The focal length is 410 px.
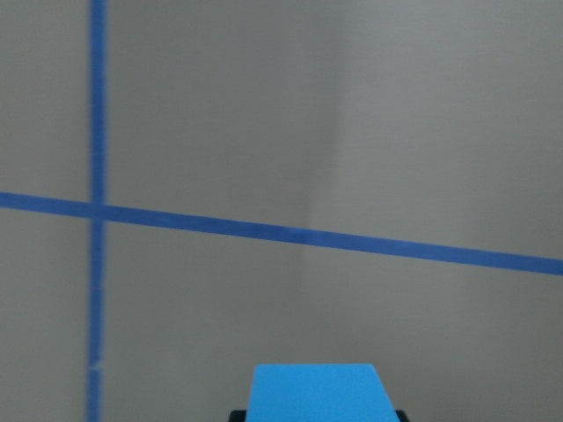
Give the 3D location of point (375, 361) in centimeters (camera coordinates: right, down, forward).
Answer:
(6.1, 9.9, 26.3)

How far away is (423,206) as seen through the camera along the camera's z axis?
0.249 m

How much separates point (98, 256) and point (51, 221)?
0.118 ft

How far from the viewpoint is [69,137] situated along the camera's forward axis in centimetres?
24.9

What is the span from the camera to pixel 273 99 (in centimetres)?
24.3

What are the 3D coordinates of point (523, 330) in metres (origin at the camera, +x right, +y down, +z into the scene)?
(0.154, 0.077, 0.258)

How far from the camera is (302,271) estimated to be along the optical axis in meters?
0.257

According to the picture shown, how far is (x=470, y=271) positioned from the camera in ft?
0.832

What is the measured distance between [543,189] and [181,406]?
269 mm

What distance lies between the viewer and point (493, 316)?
0.843ft

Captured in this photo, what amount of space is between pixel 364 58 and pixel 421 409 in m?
0.226

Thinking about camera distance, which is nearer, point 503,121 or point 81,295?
point 503,121

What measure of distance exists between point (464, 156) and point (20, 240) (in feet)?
0.923

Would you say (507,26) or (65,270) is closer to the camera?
(507,26)

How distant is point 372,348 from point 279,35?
0.203 meters

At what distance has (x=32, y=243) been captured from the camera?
25.8 centimetres

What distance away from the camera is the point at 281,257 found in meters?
0.256

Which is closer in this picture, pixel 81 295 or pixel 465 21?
pixel 465 21

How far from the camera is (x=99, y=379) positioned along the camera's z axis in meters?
0.270

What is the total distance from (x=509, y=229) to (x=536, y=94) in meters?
0.082

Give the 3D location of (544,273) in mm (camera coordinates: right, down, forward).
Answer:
(164, 40, 252)
